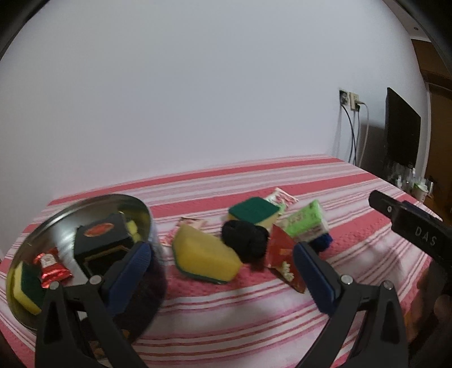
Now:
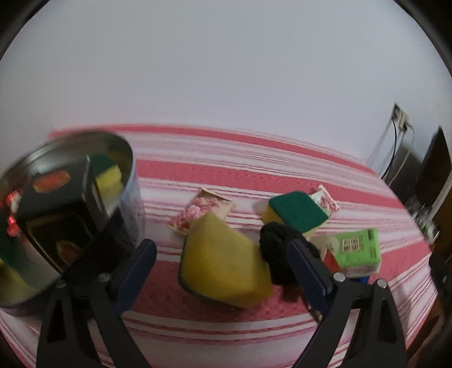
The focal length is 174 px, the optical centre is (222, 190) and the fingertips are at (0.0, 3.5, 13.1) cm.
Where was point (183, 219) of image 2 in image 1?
[171, 236]
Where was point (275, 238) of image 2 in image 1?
[229, 228]
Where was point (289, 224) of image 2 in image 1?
[243, 221]
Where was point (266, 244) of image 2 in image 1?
[225, 232]
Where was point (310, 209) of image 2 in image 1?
[262, 207]
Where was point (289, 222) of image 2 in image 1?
[244, 219]
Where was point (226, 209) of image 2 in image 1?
[199, 223]
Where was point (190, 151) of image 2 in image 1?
[170, 194]
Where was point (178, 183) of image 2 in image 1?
[164, 218]
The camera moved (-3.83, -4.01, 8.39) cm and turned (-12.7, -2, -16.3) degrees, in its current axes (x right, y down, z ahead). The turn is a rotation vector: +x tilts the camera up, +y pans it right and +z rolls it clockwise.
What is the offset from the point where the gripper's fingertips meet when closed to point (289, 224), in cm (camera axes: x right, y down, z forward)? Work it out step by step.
In image 1: (243, 221)
Lens distortion: too large to triangulate
Depth ≈ 17.3 cm
Right of the camera ≈ 7.1 cm
Down from the camera ≈ 3.6 cm
From the fingertips = (right, down, depth) − fingertips = (7.1, 3.6, 17.3) − (0.0, 3.5, 13.1) = (7.1, 0.1, 4.2) cm
Between the fingers? no
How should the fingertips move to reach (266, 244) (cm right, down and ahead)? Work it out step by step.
In image 1: (225, 232)
Lens distortion: small
With the camera's turn undone = (225, 232) rotated by (12.7, 2, 16.3) degrees = (225, 193)
Disparity in y = 193 − 244 = -51 px
Pixels from centre = 193 − 190 = 3 px
Depth = (focal length × move down − pixels from centre × move ahead) / disparity = (174 × (-4.01) − 3 × 8.39) / (-51) = (-697.74 − 25.17) / (-51) = -722.91 / (-51) = 14.2 cm
Right of the camera ≈ 3.8 cm
Down from the camera ≈ 4.6 cm
From the fingertips = (right, down, depth) − fingertips = (3.8, 4.6, 14.2) − (0.0, 3.5, 13.1) = (3.8, 1.1, 1.1) cm
Between the fingers? maybe
